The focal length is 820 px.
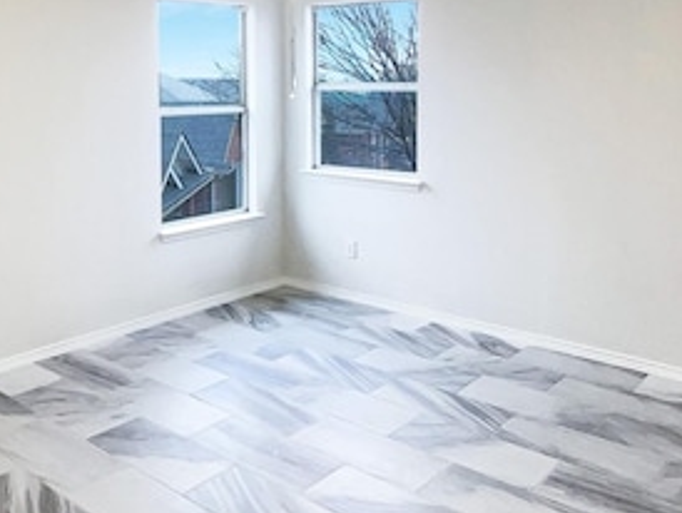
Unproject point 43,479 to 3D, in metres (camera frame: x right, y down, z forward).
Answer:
(-1.17, 0.87, 3.05)

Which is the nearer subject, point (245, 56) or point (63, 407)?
point (63, 407)

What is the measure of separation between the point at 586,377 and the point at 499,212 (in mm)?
1113

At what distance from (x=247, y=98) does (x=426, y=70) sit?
4.16 feet

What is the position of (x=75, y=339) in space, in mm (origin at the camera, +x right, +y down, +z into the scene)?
(-1541, 487, 4597)

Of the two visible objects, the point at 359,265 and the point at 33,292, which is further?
the point at 359,265

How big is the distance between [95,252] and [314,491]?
2.31 m

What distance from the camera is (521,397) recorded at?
4.05 meters

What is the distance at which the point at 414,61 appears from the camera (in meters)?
5.32

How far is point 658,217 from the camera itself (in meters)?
4.35

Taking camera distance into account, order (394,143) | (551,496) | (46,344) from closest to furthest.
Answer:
(551,496) < (46,344) < (394,143)

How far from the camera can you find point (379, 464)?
329cm

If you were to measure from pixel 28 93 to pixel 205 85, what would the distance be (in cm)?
147

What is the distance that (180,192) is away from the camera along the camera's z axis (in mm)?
5423

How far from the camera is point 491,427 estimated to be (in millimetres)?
3685

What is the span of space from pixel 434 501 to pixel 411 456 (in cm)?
38

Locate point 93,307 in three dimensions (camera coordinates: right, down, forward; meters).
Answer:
(-1.47, 0.31, 4.71)

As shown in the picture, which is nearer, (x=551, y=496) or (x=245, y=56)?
(x=551, y=496)

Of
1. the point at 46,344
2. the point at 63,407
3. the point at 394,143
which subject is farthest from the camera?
the point at 394,143

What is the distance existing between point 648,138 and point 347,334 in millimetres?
1922

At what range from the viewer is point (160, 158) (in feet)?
16.7

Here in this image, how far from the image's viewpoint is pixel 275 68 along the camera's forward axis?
5814 mm

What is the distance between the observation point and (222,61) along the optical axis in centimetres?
564
